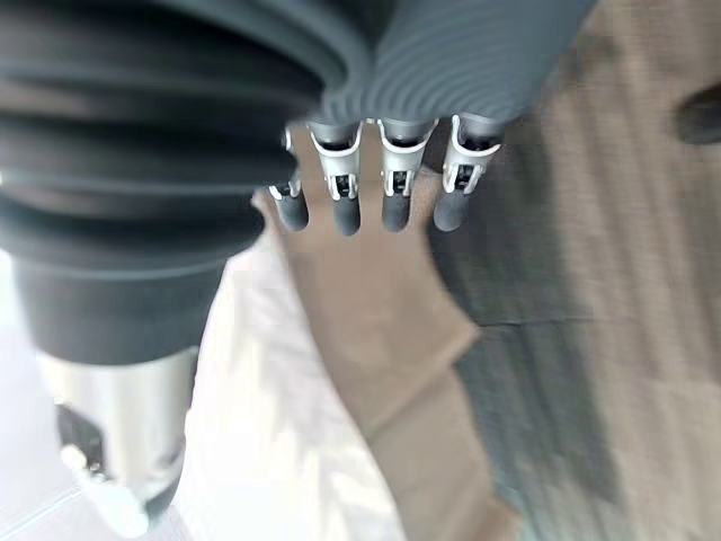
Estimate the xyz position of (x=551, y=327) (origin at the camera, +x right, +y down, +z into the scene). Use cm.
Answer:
(41.1, 7.8, 70.6)

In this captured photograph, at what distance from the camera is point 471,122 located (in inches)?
3.79

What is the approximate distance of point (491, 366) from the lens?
32.98 inches

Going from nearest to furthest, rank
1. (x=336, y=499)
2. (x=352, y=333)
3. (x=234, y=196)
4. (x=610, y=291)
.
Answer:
(x=234, y=196)
(x=336, y=499)
(x=352, y=333)
(x=610, y=291)

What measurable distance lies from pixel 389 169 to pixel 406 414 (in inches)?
15.31

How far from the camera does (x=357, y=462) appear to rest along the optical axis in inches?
14.16

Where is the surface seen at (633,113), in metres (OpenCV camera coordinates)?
(0.411, -0.248, 0.502)

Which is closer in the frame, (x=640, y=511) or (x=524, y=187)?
(x=524, y=187)

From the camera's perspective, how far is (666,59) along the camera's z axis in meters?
0.46

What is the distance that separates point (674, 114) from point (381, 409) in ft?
1.80

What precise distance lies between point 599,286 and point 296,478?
602mm

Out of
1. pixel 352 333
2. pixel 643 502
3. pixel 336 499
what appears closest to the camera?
pixel 336 499

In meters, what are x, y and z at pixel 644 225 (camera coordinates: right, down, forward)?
(0.461, -0.095, 0.544)

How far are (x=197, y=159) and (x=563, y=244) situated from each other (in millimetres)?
714

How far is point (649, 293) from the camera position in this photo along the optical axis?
57.5 centimetres

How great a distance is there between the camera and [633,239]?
0.56 m

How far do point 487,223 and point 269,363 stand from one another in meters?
0.57

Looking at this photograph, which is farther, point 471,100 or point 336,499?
point 336,499

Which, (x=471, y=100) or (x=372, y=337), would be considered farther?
(x=372, y=337)

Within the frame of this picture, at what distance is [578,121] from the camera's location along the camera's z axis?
55.1 cm

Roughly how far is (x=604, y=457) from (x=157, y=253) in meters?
0.95

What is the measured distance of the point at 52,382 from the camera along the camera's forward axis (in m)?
0.06

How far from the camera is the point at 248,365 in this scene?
293 millimetres
